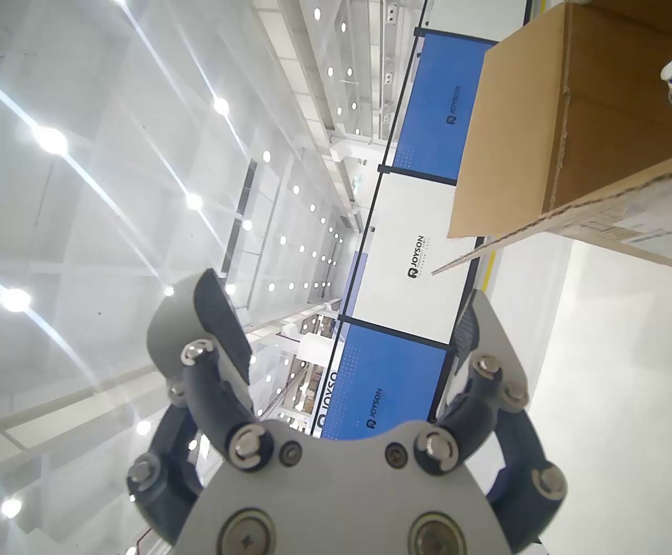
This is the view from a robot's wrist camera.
### Along the viewing direction, how far away is the surface at (409,131) (meters)? Just the number.
2.33

### Now find how far the surface at (127,88) is from the surface at (434,112). Use meters. Just the number.
6.54

### Is the surface at (281,367) at a shallower depth than the surface at (78,191)? Reply YES or NO.
NO

### Which is nearest the camera out of the surface at (460,230) and the surface at (287,25)?
surface at (460,230)

### Depth reading at the surface at (434,112) (meters)? Just the number.
2.29

### How far away does the surface at (127,88) sit from the point where this was shot (meters)? Just the number.
4.92

### Estimate the distance that separates the surface at (78,191) and the surface at (281,367). Use meters. Just the number.
8.67

